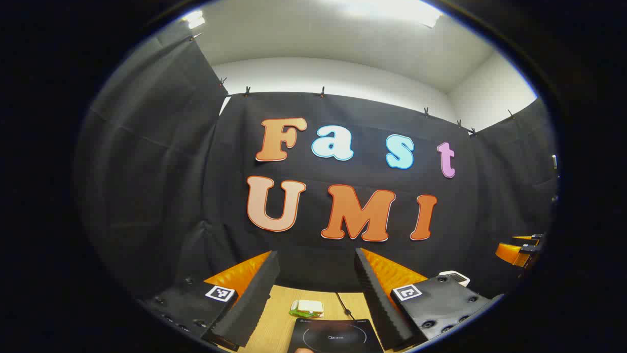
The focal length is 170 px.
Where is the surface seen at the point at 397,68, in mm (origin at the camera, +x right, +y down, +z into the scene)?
(1385, -2047, 1834)

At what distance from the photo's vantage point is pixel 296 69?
1.71m

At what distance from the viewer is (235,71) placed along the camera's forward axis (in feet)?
5.72

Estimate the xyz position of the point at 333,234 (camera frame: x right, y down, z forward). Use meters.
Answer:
(0.095, 0.308, 0.711)

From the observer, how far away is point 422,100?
165.7 cm

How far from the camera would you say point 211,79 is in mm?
698

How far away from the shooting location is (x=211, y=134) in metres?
0.80

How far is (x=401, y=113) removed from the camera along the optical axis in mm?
959

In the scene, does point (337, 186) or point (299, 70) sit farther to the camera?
point (299, 70)

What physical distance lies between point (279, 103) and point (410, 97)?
5.897ft

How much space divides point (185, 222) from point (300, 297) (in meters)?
0.67

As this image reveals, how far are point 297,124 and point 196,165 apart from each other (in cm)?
62.8

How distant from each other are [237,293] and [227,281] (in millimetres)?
18

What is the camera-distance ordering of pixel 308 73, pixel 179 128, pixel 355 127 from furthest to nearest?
pixel 308 73
pixel 355 127
pixel 179 128

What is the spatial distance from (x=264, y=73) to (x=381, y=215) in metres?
2.32

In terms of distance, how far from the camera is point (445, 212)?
711 millimetres

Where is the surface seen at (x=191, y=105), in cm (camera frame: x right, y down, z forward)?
(-63.1, -42.2, 58.7)

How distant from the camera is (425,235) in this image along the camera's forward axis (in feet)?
2.25

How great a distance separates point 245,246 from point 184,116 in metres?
0.81

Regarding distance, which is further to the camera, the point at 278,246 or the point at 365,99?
the point at 365,99

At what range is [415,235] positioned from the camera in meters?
0.69

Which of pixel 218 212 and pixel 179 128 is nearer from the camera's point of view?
pixel 179 128

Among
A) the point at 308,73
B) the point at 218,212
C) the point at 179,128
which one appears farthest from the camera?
the point at 308,73
